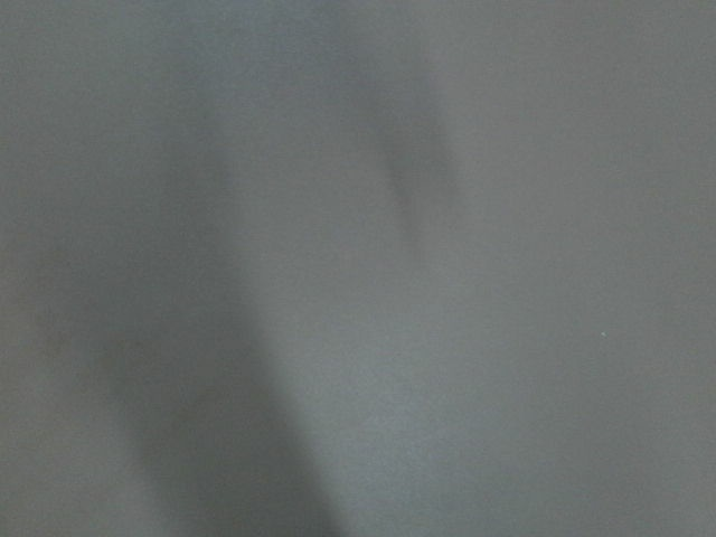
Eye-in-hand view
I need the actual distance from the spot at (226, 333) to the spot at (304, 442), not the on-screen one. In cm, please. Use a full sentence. The real-world distance between the spot at (226, 333) and the spot at (304, 442) is approximately 8.1 cm.
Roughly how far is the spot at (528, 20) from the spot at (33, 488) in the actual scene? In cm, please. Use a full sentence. The Euclidean distance from the spot at (528, 20) to the spot at (33, 488) measures 40.4 cm.
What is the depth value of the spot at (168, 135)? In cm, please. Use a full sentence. The distance between the camera and the spot at (168, 135) comes out to 29.6 cm.
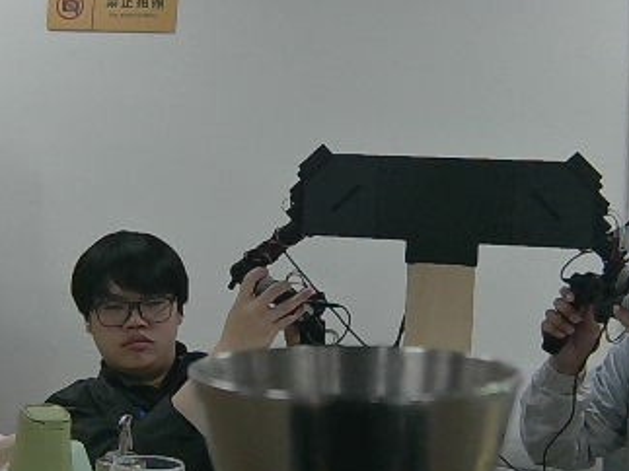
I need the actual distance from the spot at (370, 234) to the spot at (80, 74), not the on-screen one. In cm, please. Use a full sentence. The real-world distance between the spot at (370, 234) and the spot at (80, 74) is approximately 167.5 cm.
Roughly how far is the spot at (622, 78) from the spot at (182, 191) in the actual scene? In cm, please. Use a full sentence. The Euclidean distance from the spot at (622, 78) to the spot at (182, 191) measures 127.6 cm.
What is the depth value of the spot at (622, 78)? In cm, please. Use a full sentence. The distance between the camera and the spot at (622, 78) comes out to 253.4 cm.
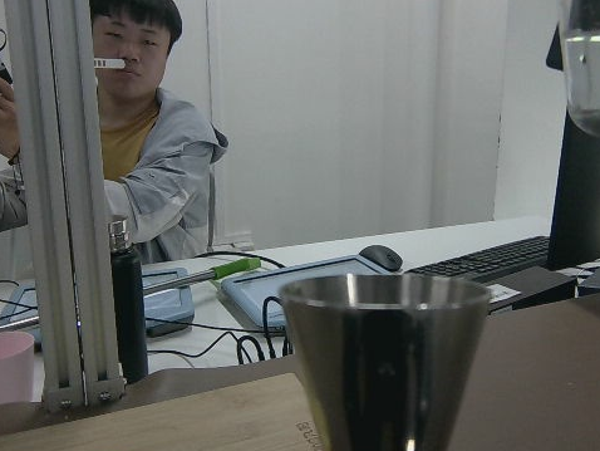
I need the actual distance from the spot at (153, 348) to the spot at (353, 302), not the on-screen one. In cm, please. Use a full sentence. The real-world distance between the spot at (153, 348) and the spot at (353, 302) is approximately 79.0 cm.
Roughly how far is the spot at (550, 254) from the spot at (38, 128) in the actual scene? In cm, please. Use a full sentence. The Euclidean distance from the spot at (550, 254) to the spot at (38, 128) measures 67.4 cm.
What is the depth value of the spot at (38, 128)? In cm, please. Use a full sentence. The distance between the camera and the spot at (38, 128) comes out to 49.1 cm.
